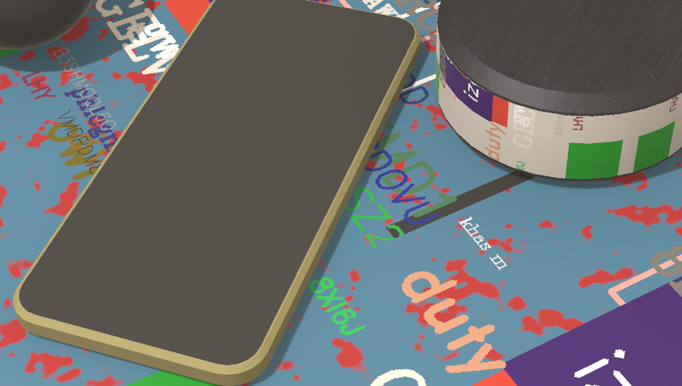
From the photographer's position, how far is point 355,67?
42.7cm

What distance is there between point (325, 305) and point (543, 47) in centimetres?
10.0

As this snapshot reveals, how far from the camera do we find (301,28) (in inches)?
17.44

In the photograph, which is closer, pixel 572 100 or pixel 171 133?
pixel 572 100

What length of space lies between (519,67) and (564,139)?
0.080 ft

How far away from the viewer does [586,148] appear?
1.258ft

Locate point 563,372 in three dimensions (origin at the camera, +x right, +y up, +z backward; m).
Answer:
(0.059, -0.047, -0.350)

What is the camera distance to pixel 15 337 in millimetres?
366

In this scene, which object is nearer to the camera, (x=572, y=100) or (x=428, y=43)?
(x=572, y=100)

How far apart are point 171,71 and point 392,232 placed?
0.10 metres

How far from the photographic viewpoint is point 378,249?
15.08 inches

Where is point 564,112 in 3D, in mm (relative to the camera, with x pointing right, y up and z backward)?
(63, 23, -375)

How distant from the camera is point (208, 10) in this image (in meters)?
0.45

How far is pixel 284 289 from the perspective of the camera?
36.3cm

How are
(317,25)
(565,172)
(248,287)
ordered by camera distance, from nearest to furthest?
(248,287) < (565,172) < (317,25)

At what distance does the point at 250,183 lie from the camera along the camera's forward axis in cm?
39.2

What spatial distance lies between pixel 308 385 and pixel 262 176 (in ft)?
0.24

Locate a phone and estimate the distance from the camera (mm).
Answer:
(223, 190), 391 mm
